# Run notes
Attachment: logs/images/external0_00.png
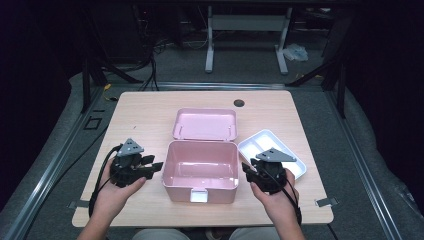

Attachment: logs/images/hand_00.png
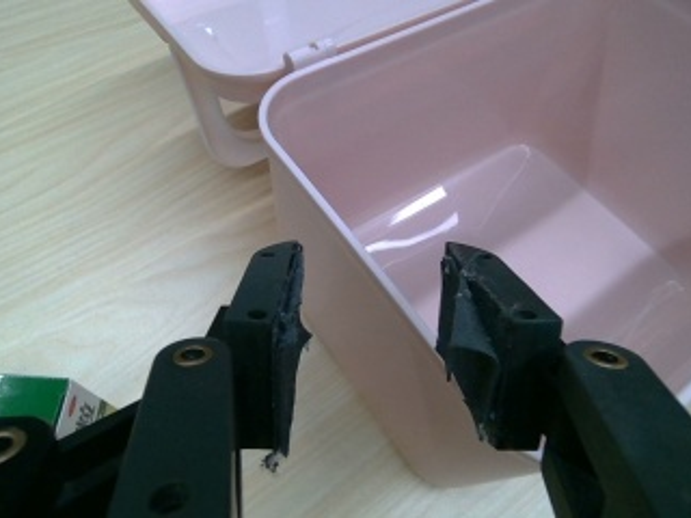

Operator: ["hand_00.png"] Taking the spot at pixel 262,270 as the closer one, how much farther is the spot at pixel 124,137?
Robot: 225 mm
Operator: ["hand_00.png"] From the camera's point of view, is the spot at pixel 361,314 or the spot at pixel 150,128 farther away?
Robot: the spot at pixel 150,128
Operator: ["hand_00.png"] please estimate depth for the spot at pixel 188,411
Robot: 60 mm
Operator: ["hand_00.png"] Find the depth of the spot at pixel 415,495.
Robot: 221 mm
